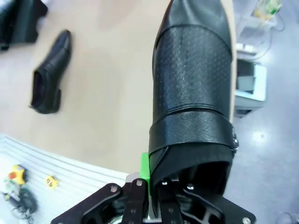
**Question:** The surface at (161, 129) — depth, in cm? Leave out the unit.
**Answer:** 11.1

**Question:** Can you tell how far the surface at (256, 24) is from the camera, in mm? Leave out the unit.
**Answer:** 1109

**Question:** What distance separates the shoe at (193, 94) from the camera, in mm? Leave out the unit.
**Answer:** 107

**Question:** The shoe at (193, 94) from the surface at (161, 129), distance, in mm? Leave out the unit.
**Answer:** 31

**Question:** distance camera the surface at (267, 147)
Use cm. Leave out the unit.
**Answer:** 114.4

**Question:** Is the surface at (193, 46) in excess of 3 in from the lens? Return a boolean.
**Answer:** true

